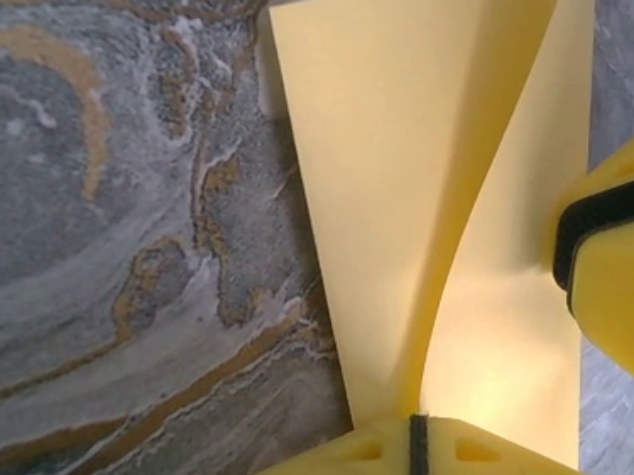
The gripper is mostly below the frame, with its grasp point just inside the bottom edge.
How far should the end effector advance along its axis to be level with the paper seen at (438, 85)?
2.3 centimeters
